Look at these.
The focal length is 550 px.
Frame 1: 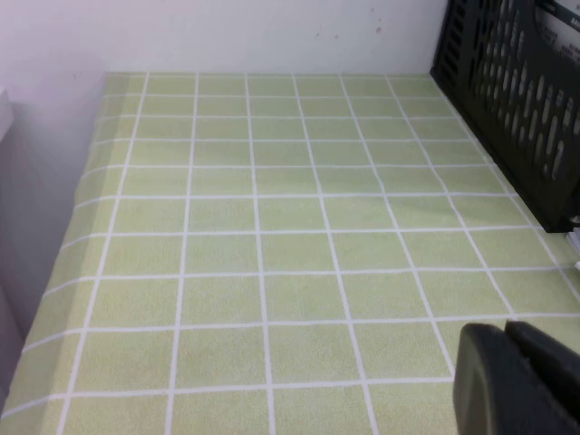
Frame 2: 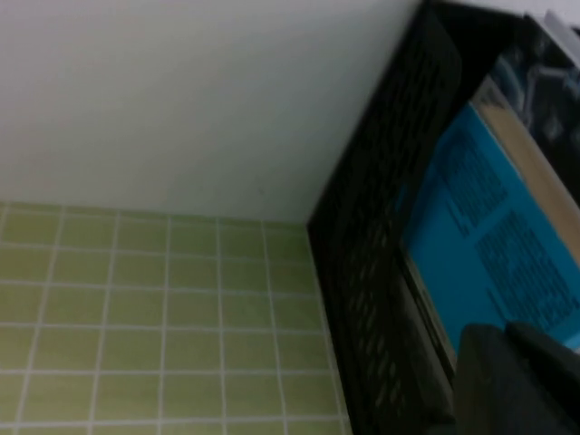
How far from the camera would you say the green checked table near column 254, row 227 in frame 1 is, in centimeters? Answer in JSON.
{"answer_cm": 38.0}
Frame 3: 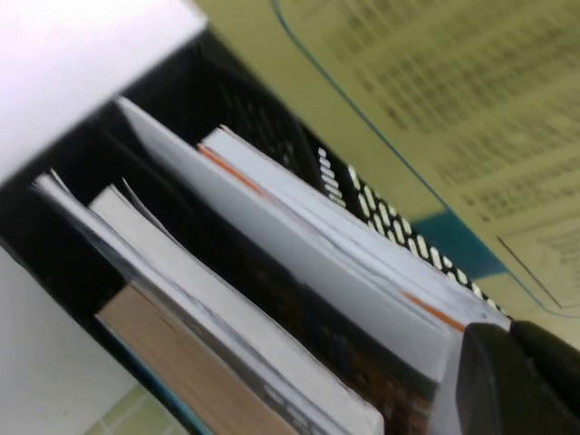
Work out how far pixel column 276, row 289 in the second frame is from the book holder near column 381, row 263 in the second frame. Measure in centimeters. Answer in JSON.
{"answer_cm": 14.5}
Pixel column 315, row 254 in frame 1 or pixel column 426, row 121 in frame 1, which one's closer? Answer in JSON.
{"answer": "pixel column 315, row 254 in frame 1"}
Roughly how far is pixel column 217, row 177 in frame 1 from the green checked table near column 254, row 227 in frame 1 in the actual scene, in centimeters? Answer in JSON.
{"answer_cm": 6.8}
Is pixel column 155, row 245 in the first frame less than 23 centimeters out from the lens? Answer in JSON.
{"answer": false}
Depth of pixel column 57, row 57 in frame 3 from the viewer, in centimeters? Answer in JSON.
{"answer_cm": 32.8}
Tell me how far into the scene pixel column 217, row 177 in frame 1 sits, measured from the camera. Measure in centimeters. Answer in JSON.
{"answer_cm": 42.6}
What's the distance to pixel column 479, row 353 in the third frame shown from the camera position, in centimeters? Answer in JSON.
{"answer_cm": 10.2}
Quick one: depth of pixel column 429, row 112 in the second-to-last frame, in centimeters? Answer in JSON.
{"answer_cm": 39.3}
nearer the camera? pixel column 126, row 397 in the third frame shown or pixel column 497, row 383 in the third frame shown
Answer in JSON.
{"answer": "pixel column 497, row 383 in the third frame shown"}
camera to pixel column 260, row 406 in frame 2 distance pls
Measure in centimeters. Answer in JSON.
{"answer_cm": 45.9}
